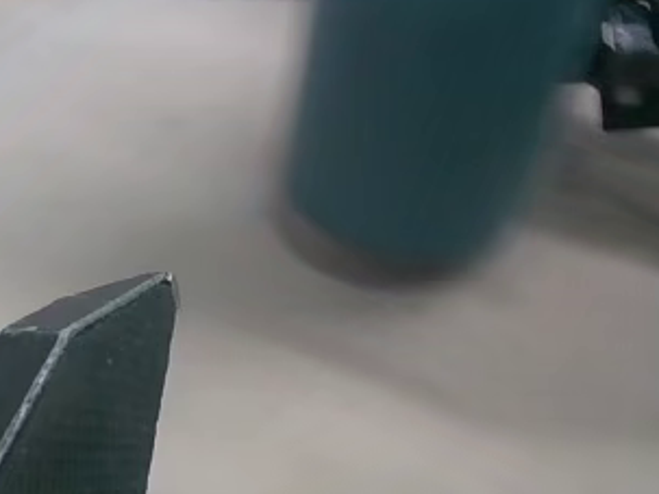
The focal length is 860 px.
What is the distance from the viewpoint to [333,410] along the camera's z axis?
0.695 ft

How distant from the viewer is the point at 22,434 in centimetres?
6.6

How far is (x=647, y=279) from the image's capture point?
0.252 m

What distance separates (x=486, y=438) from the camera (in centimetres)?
20.3

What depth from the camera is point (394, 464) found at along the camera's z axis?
0.648ft

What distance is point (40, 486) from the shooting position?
0.068m

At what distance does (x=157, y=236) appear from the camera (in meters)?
0.268

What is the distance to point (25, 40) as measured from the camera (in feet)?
1.262
